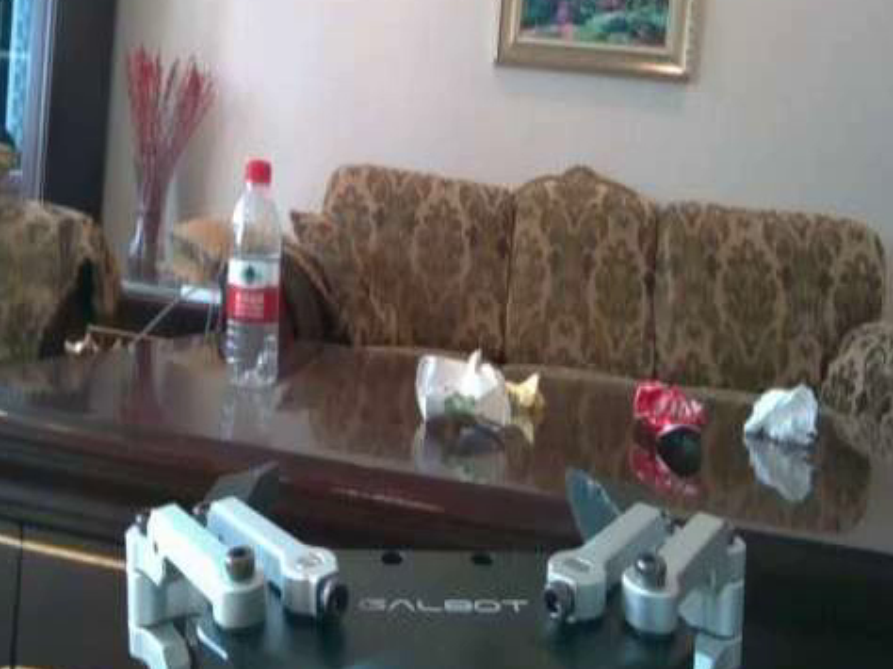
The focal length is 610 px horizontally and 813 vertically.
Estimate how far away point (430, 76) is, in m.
2.669
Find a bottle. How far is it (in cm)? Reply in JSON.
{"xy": [253, 287], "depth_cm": 73.5}
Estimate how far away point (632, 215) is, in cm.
227.6
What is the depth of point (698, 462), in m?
0.646
